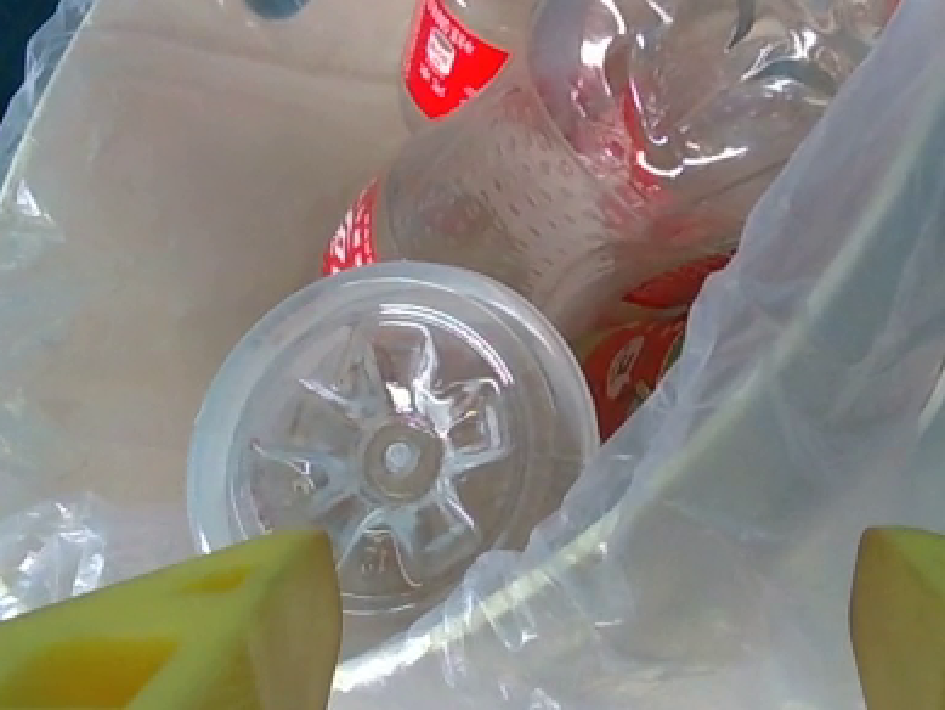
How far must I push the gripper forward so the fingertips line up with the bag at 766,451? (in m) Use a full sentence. Moving straight along its axis, the tool tip reaches the level of the bag at 766,451 after 0.021 meters.
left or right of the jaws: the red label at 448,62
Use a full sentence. For alignment with the red label at 448,62, the direction of travel is left.
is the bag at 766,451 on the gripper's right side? yep
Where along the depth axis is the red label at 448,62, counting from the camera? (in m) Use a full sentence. Relative to the camera, the red label at 448,62 sits at a depth of 0.266 meters.
